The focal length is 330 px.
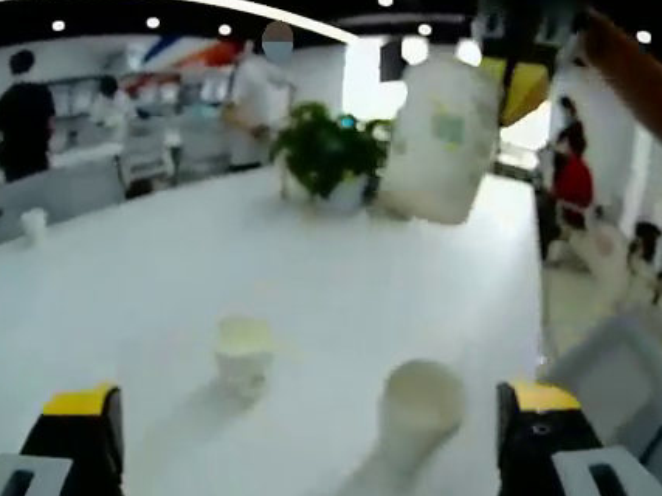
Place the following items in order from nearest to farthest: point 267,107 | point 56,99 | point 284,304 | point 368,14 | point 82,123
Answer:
1. point 284,304
2. point 267,107
3. point 56,99
4. point 82,123
5. point 368,14

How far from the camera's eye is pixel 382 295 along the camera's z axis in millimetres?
554

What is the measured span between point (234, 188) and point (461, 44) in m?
5.235

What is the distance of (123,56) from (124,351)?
5.253m

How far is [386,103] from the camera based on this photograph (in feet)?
17.950

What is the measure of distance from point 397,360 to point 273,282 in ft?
0.848

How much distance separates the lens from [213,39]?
4.805 metres

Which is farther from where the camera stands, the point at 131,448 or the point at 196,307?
the point at 196,307

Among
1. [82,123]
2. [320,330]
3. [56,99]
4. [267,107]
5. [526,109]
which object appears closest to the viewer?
[526,109]

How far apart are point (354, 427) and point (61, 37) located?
535.3 centimetres

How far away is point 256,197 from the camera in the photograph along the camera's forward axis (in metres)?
1.049

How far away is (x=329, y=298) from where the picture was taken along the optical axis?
53.4 centimetres

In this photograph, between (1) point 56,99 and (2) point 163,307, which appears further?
(1) point 56,99

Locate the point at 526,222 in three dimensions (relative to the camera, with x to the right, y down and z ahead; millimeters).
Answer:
(688, -89, 1012)

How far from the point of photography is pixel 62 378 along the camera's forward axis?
0.956 feet

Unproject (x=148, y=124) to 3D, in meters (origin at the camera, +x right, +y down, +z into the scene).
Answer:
(-1.645, -1.139, 2.529)

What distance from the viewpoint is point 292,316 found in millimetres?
482

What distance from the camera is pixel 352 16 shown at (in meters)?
4.313

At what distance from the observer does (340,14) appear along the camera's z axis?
4377mm

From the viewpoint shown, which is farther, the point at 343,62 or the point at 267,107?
the point at 343,62

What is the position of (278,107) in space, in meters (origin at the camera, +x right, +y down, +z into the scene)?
(-0.249, -0.692, 1.511)

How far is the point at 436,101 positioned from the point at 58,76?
514.2 cm

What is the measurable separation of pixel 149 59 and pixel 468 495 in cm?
577.0
